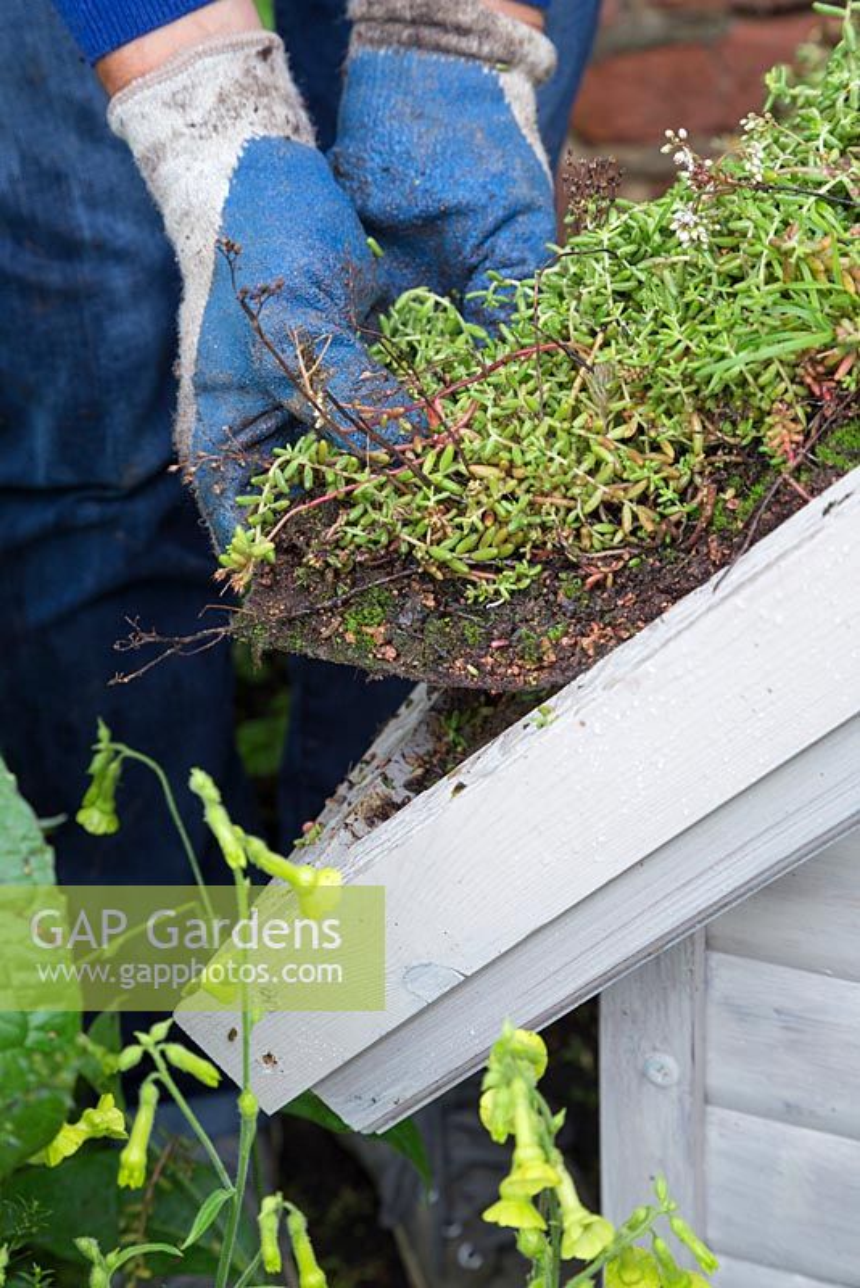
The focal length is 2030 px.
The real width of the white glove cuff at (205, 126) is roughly three inches.
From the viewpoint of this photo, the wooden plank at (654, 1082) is twenty-nine inches away.
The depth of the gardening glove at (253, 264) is thirty inches.
